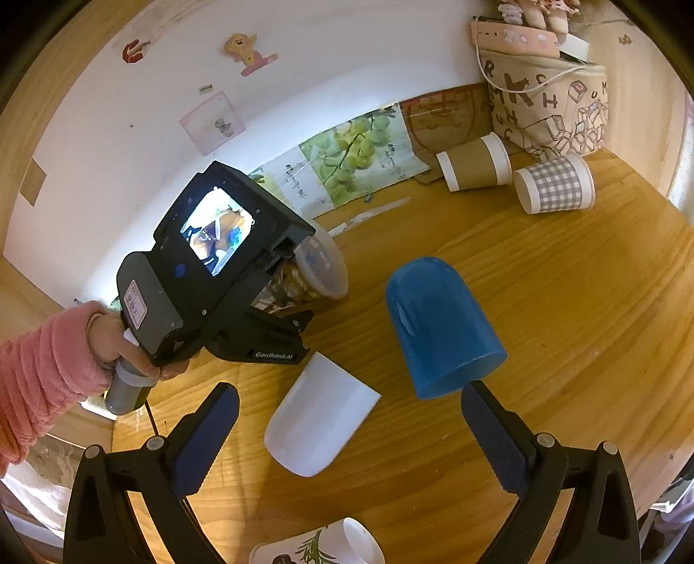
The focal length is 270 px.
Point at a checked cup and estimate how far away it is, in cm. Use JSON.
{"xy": [555, 184], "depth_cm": 19.5}
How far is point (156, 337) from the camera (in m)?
0.118
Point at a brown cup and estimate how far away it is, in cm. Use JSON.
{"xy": [475, 162], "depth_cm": 25.3}
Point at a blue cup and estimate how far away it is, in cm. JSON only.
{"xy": [438, 329], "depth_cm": 17.2}
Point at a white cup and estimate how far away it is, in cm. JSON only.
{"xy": [319, 417], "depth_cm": 17.6}
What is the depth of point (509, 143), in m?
0.314
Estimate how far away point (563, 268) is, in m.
0.204
